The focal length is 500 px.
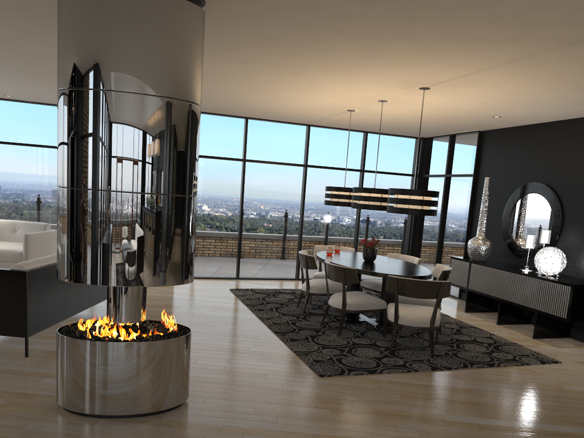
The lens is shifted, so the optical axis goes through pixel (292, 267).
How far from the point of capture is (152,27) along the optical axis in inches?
118

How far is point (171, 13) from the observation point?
9.94ft

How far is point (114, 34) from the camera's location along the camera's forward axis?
2943mm

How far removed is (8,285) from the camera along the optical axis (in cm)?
423

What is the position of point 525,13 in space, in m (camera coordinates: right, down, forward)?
(1.42, -1.55, 3.07)

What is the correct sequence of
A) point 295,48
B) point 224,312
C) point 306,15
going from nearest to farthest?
point 306,15
point 295,48
point 224,312

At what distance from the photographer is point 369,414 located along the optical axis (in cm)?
366

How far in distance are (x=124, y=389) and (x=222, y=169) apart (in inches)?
223

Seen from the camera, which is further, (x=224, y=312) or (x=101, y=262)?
(x=224, y=312)

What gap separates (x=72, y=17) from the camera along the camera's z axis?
2.96 metres

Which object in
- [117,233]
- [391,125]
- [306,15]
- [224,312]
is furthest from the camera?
[391,125]

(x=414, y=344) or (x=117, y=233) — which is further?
(x=414, y=344)

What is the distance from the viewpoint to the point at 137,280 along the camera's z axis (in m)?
3.19

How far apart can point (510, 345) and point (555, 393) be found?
138 cm

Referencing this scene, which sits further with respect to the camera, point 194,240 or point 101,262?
point 194,240

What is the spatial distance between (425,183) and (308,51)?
224 inches

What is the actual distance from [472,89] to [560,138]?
212cm

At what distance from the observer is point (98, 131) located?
3.02m

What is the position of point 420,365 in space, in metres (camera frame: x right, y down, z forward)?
(1.22, 0.94, 4.79)

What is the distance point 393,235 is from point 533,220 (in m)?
3.00

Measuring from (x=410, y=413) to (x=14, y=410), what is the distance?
275 centimetres

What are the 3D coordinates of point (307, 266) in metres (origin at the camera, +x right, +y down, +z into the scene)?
(0.20, -0.01, 6.31)

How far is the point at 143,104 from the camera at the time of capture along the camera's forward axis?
120 inches
